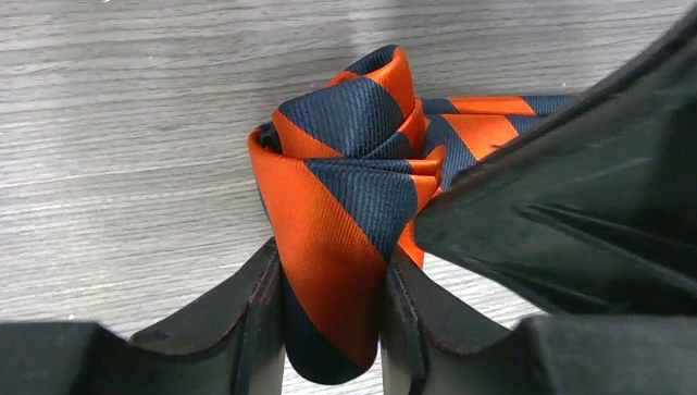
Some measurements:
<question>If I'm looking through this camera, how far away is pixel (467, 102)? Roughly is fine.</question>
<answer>Around 8 inches.</answer>
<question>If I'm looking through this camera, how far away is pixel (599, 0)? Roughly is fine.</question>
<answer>Around 8 inches.</answer>
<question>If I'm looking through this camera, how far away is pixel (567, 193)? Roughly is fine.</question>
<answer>Around 4 inches.</answer>
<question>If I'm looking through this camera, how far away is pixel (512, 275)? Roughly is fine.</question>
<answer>Around 5 inches.</answer>
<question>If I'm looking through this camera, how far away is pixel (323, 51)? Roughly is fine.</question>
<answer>Around 7 inches.</answer>
